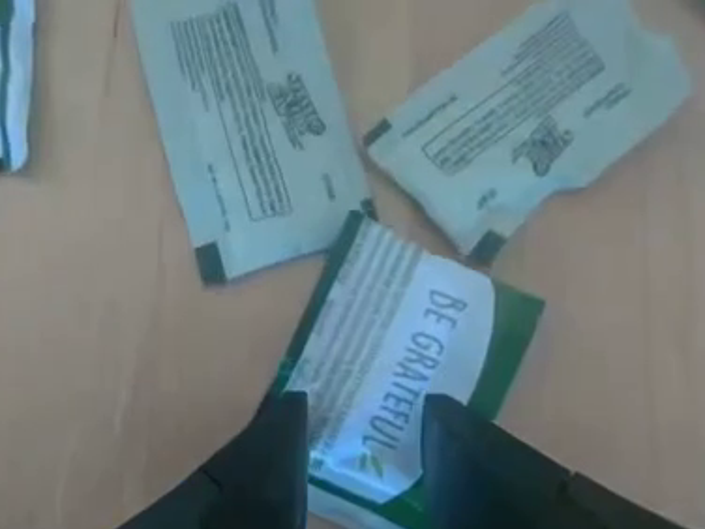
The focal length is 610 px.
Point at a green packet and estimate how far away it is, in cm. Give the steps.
Position in the image: (417, 329)
Endpoints: (325, 516), (448, 261)
Span in pixels = √((448 - 325)² + (516 - 261)²) = 283 px
Actual span ≈ 5.3 cm
Depth = focal length · actual span / span in pixels = 610 · 5.3 / 283 = 11.4 cm
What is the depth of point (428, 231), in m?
0.116
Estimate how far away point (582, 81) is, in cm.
11.9
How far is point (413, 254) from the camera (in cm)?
11.5
